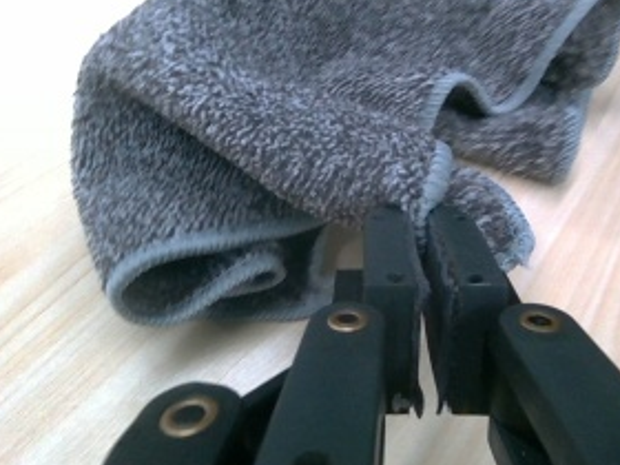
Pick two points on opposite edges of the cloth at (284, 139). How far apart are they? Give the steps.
Real span ~ 16.8 cm
Edge pixels: (71, 145), (580, 132)
Span in pixels = sqrt((580 - 71)**2 + (145 - 132)**2) = 509 px
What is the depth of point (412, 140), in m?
0.116
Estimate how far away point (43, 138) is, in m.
0.179
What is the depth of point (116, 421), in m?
0.129
